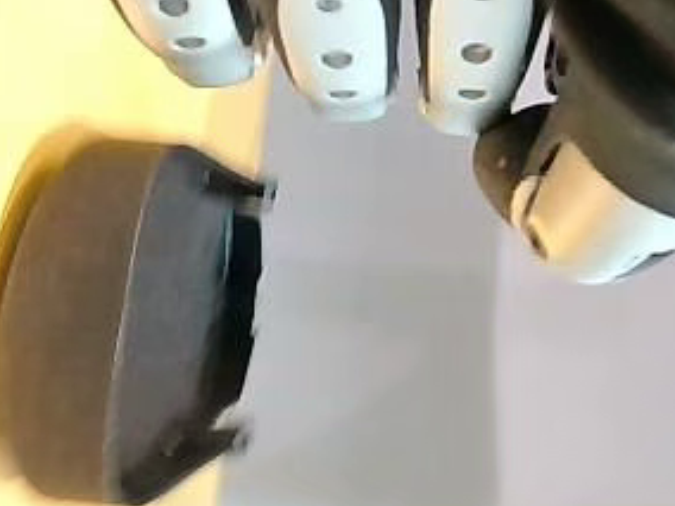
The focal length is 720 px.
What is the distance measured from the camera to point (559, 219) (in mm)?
98

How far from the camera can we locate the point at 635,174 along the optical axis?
76mm

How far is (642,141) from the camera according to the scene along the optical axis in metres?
0.069

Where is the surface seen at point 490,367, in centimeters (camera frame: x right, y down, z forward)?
(18.8, 13.8, 88.5)

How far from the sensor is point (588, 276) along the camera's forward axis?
10.9 centimetres

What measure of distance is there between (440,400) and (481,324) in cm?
10.3

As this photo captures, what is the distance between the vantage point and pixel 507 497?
0.860m

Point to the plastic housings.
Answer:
(110, 326)

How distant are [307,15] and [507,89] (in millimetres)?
34

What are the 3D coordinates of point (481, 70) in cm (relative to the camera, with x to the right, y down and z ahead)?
(2.2, -2.8, 10.6)

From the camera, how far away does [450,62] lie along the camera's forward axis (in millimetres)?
105

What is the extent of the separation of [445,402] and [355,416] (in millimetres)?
111

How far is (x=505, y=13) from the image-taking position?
9.7cm

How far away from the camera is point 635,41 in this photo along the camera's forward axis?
2.41 inches
